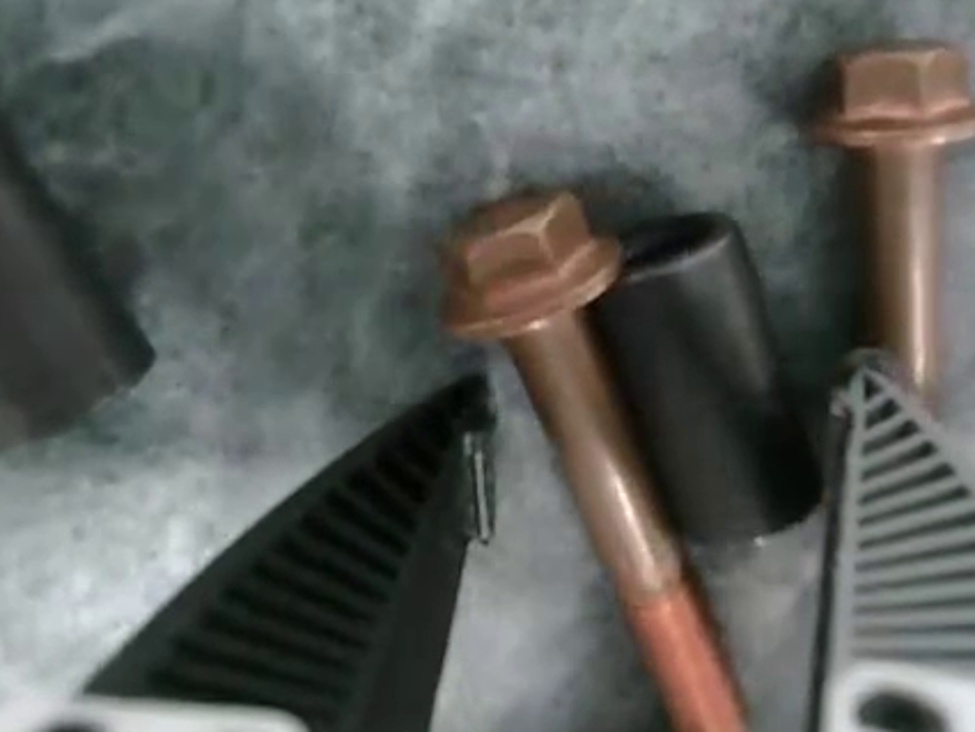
Judging from the image, the loose sleeve at [714, 372] is about 1.5 in long.
The loose sleeve at [714, 372] has a width of 0.7 in.
Measured point to point, the bolt at [588, 441] and the loose sleeve at [714, 372] are 0.6 in apart.
